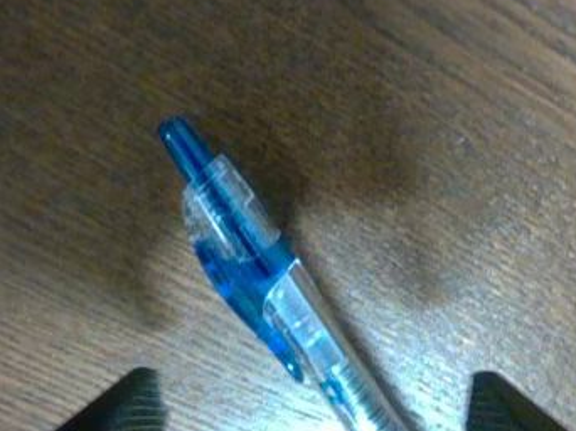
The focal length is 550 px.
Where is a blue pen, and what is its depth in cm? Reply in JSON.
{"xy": [251, 265], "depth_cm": 9.8}
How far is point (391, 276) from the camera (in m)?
0.11
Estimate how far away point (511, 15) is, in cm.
10.1
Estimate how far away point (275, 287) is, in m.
0.10
